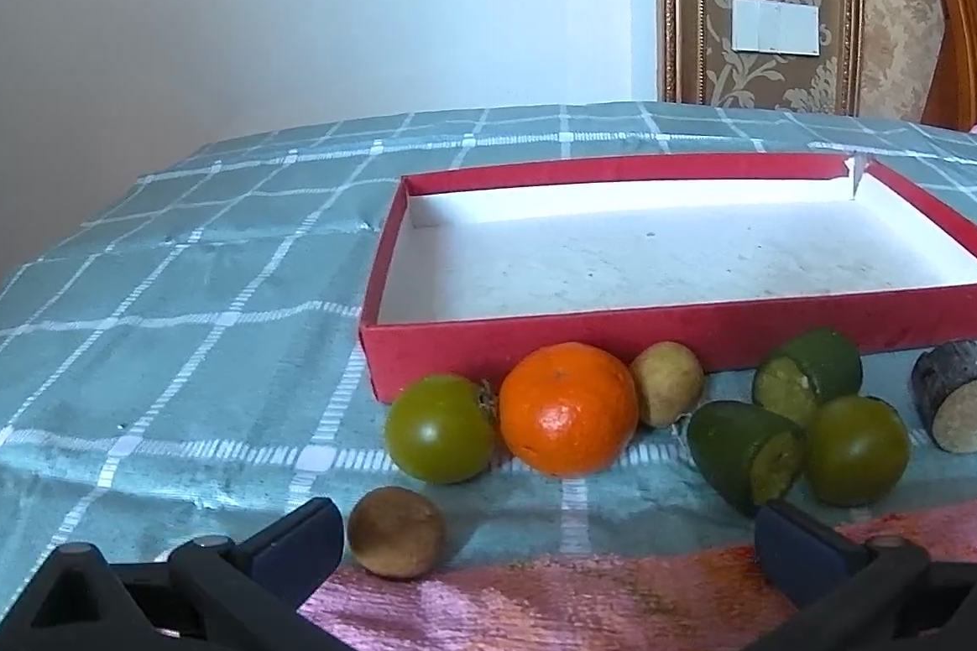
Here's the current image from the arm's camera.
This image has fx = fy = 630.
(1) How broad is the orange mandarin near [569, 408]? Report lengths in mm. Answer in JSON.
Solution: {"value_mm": 43}
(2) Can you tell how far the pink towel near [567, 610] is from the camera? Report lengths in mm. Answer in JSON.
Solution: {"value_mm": 134}
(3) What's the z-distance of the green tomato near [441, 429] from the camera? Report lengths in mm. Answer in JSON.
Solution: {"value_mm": 182}
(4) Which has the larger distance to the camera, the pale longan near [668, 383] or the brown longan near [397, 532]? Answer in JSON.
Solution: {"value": "pale longan"}
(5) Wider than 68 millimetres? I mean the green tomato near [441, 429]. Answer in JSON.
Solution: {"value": false}
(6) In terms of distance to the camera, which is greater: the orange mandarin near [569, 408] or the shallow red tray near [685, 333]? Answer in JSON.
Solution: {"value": "shallow red tray"}
